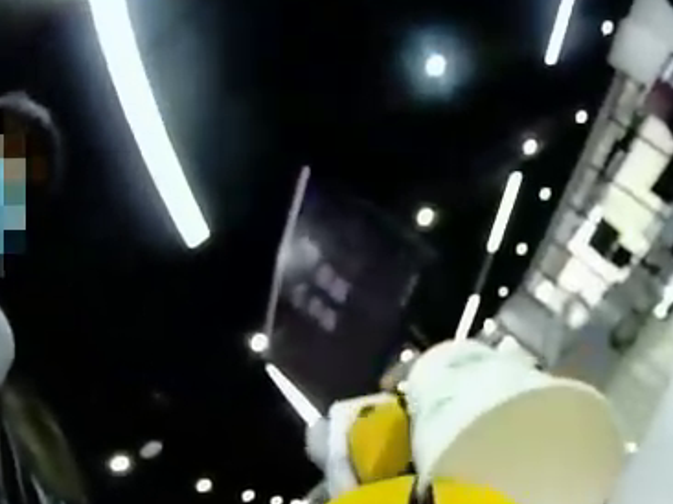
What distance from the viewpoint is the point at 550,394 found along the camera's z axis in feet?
0.29

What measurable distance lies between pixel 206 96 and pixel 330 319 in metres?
1.76

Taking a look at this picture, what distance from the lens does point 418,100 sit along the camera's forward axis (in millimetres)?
2905

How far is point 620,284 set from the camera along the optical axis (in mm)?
4260

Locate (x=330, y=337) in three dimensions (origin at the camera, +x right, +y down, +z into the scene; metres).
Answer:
(-0.016, 0.187, 0.850)

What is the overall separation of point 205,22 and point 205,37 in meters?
0.09

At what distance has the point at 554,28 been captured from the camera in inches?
107.72

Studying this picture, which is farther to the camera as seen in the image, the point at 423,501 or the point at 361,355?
the point at 361,355

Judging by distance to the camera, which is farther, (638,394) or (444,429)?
(638,394)

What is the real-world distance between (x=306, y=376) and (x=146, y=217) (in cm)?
173.5

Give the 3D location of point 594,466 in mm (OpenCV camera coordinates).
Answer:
(75, 64, 85)

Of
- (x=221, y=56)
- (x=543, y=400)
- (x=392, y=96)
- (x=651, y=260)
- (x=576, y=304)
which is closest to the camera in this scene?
(x=543, y=400)

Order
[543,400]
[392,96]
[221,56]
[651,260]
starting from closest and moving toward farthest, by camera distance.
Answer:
[543,400]
[221,56]
[392,96]
[651,260]

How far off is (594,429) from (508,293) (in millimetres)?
6344

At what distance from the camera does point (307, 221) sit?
810 mm

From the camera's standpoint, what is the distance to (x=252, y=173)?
8.305 ft

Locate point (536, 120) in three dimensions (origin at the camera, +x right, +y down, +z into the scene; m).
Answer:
(2.145, -1.562, 3.822)

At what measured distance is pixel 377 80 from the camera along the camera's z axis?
2621 mm

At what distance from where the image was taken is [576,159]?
477.2 cm

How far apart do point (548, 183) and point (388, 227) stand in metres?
5.08

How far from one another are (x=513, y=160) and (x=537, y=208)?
141.9 cm

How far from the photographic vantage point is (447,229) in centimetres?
417.1

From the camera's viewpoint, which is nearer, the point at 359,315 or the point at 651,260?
the point at 359,315
